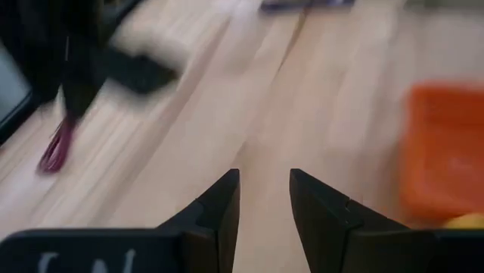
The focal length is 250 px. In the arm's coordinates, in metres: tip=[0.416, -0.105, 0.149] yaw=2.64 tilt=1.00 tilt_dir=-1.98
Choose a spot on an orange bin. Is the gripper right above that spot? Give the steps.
Orange bin: pixel (442, 155)
Going straight down, the gripper lands at: (279, 256)
Gap right in the image: about 0.172 m
Gap up in the image: about 0.082 m
Image right, in the arm's axes = (cos(yaw), sin(yaw)) = (cos(2.64), sin(2.64)) = (-0.877, 0.481)
Image up, in the arm's axes = (-sin(yaw), cos(yaw)) = (-0.481, -0.877)
Move = gap right * image right + gap up * image up = 0.172 * (-0.877, 0.481) + 0.082 * (-0.481, -0.877) = (-0.190, 0.011) m
Goal = tip + move = (0.416, -0.105) + (-0.190, 0.011) = (0.226, -0.094) m
Length of the move = sqrt((-0.190)^2 + 0.011^2) = 0.190 m
Lined up (within 0.02 m)? 0.190 >= 0.02, so no
